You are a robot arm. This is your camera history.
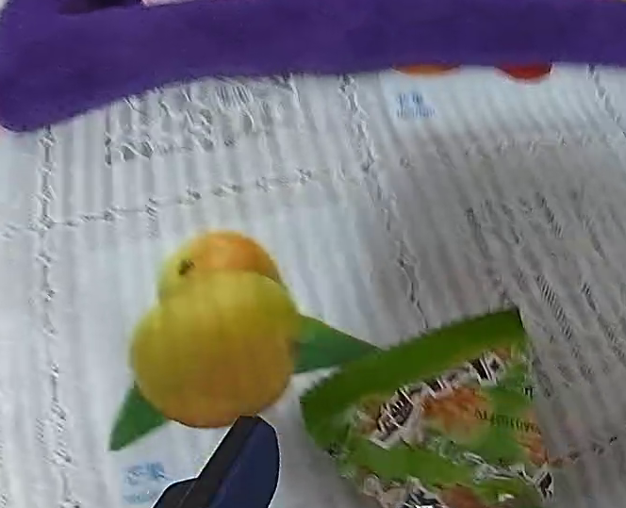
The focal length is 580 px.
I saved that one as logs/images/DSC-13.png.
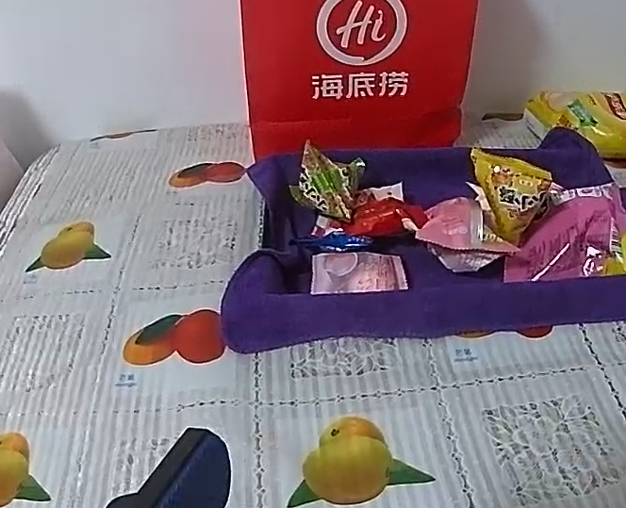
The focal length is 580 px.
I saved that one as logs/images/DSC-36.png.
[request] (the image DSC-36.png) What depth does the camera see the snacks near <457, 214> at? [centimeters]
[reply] Approx. 43.5 centimetres
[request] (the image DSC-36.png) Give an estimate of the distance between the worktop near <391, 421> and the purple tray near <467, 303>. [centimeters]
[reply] Approx. 10.3 centimetres
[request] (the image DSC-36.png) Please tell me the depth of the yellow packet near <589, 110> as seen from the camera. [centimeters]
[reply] Approx. 60.0 centimetres
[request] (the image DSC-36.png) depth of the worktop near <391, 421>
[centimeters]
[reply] Approx. 35.9 centimetres
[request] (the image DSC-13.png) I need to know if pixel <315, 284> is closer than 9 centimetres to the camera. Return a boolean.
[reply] False
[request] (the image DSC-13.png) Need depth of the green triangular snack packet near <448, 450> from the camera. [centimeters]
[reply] Approx. 12.9 centimetres
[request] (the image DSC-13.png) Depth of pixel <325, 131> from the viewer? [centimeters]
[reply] Approx. 21.8 centimetres
